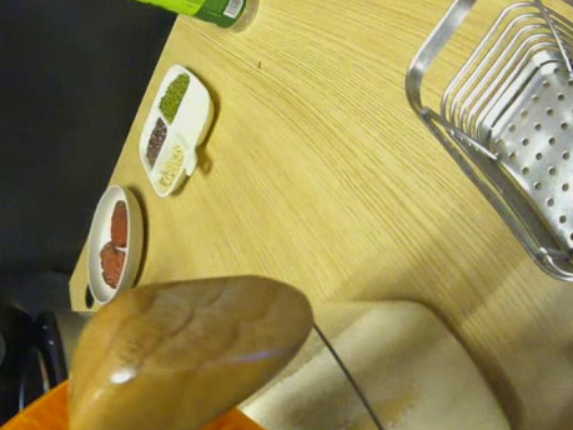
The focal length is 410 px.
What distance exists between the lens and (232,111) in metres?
0.41

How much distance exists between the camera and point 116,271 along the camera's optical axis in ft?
1.89

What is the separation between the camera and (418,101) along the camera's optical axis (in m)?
0.24

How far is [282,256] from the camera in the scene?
33.1 centimetres

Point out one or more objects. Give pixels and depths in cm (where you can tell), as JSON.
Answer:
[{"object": "pale container", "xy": [392, 404]}, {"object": "wire-and-perforated-metal rack", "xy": [554, 129]}, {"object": "wooden spoon", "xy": [186, 366], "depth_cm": 6.8}]

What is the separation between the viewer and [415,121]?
24.1 cm

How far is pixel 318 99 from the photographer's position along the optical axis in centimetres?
31.1

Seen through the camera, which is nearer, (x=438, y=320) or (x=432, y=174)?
(x=438, y=320)

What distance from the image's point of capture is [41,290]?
2.691 feet

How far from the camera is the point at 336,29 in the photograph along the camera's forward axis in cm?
29.5

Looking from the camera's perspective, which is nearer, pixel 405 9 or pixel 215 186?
pixel 405 9

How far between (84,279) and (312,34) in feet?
2.44

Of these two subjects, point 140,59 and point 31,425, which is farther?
point 140,59

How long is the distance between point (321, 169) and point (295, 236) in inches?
2.51

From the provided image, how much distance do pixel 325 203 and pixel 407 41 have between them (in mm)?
145

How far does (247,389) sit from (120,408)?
0.03 metres

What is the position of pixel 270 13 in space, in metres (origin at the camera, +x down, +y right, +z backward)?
(-0.228, 0.001, -0.362)

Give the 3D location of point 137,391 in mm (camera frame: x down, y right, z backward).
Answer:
(39, -25, -66)
